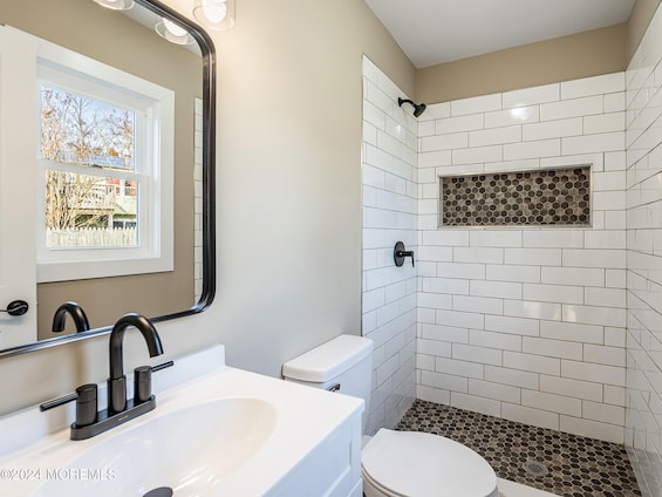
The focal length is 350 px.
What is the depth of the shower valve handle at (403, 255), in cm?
221.5
